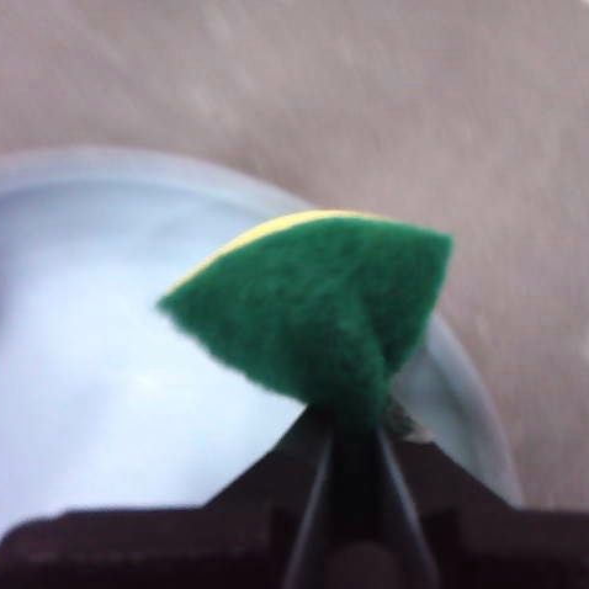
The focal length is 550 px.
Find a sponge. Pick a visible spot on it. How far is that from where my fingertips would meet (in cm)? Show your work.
Where the fingertips would meet: pixel (358, 427), depth ≈ 12.3 cm
Sponge: pixel (314, 302), depth ≈ 10.4 cm
Ahead = object depth − fingertip depth = 10.4 − 12.3 = -1.9 cm
Right of the fingertips ≈ -0.8 cm
Down from the fingertips ≈ -2.8 cm
Total distance = √(ahead² + right² + down²) = √((-1.9)² + (-0.8)² + (-2.8)²) = 3.5 cm
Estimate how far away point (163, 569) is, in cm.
5.3
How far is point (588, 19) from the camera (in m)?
0.532
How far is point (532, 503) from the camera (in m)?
0.321
